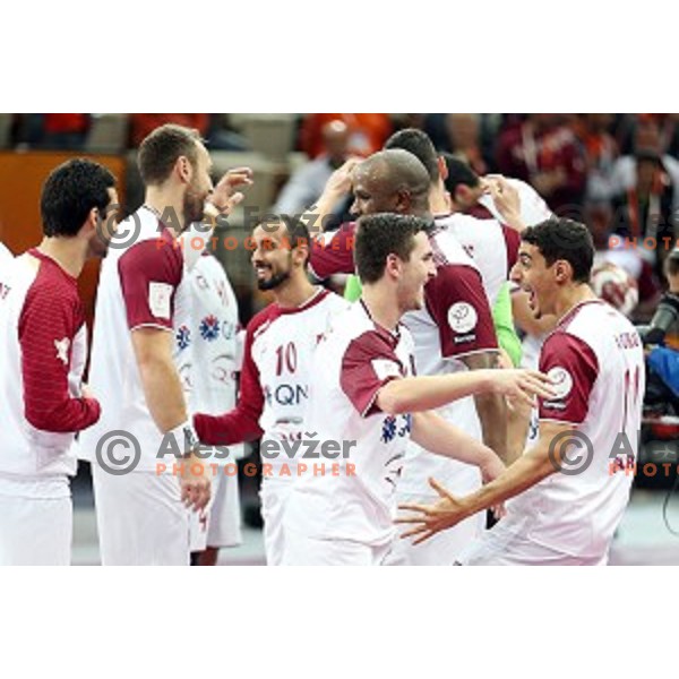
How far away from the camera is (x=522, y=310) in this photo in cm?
1811

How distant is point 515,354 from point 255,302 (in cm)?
246

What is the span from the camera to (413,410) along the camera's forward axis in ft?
45.0

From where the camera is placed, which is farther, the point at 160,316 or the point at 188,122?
the point at 188,122

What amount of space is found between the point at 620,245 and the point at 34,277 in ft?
18.8

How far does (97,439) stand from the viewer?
1628 centimetres

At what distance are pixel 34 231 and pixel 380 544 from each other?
351 cm

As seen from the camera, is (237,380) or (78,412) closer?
(78,412)

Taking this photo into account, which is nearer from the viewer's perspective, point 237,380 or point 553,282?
point 553,282

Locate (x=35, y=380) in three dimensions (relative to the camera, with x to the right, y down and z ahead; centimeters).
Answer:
(-113, 15, 1460)

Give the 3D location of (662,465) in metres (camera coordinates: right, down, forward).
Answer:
(1.66, 0.65, 20.14)

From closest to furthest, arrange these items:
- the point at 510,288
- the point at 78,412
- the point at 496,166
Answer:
the point at 78,412 < the point at 510,288 < the point at 496,166

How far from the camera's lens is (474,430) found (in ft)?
53.6

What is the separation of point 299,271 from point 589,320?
106 inches

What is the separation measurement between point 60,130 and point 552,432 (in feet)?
16.6

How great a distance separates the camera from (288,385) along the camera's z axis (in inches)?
651

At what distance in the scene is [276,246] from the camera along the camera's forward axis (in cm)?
1678

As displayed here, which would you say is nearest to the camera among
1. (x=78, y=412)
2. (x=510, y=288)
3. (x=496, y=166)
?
(x=78, y=412)

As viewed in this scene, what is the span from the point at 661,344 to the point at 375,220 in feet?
9.72

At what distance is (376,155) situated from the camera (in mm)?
16047

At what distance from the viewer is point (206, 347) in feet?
59.6

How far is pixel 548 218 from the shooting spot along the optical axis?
16.2 metres

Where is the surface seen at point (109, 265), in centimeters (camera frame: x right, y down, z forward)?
(-94, -30, 1606)
